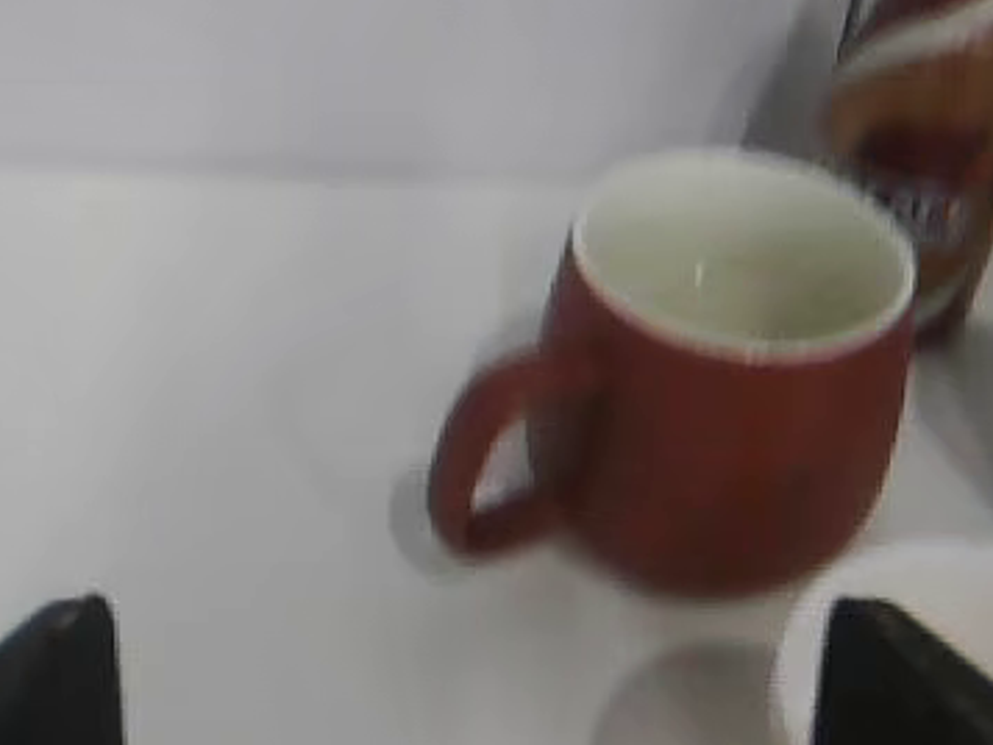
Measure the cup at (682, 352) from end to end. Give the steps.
Real size ≈ 10.8 cm
Endpoints: (640, 583), (719, 151)
Size in the image = √((719 − 640)² + (583 − 151)²) = 439 px
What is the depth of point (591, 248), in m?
0.33
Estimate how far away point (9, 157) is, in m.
0.48
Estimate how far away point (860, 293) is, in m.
0.32
